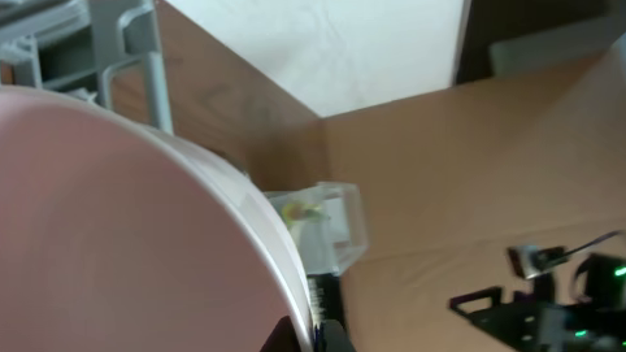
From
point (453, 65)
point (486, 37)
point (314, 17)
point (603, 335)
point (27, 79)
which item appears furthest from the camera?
point (486, 37)

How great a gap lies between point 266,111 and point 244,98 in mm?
94

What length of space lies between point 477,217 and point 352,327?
450 millimetres

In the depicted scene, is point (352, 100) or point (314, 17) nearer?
point (314, 17)

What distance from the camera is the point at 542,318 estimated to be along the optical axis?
1.557 feet

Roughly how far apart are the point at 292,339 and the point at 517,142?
113.7 cm

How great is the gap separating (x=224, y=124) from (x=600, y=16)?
1010mm

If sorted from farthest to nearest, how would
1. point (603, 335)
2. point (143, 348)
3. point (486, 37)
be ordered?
1. point (486, 37)
2. point (603, 335)
3. point (143, 348)

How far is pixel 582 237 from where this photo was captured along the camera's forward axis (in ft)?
3.37

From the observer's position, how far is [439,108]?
1.14 metres

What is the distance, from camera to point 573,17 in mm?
1034

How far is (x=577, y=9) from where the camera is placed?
999mm

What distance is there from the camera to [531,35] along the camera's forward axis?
3.578ft

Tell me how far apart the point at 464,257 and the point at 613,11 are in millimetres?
710

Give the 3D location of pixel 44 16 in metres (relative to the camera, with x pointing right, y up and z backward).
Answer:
(-0.137, 0.081, -0.215)

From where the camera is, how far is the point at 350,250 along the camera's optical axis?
2.601 ft

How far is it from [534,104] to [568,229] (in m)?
0.32

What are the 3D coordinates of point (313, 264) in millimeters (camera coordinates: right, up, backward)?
(1, -122, -581)

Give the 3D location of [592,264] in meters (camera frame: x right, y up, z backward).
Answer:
(0.350, -0.111, -0.521)

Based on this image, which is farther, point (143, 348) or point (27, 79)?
point (27, 79)

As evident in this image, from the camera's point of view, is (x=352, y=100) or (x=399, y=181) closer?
(x=352, y=100)

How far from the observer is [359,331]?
3.773 feet

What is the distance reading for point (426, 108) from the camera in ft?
3.76
